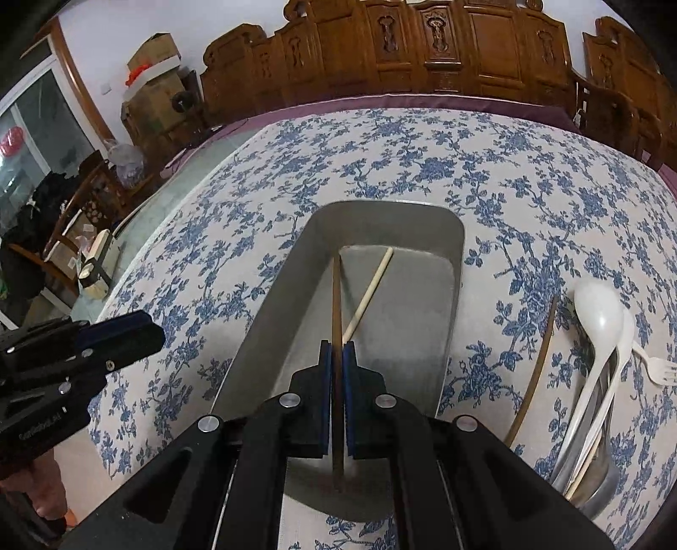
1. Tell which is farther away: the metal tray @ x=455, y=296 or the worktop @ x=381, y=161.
the worktop
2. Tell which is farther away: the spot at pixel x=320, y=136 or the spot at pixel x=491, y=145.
the spot at pixel x=320, y=136
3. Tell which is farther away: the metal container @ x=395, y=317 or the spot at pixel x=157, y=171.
the spot at pixel x=157, y=171
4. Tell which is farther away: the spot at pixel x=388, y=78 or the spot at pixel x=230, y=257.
the spot at pixel x=388, y=78
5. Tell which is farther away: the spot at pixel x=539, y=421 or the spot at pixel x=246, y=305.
the spot at pixel x=246, y=305
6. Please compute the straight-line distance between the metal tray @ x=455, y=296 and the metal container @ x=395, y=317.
5 centimeters
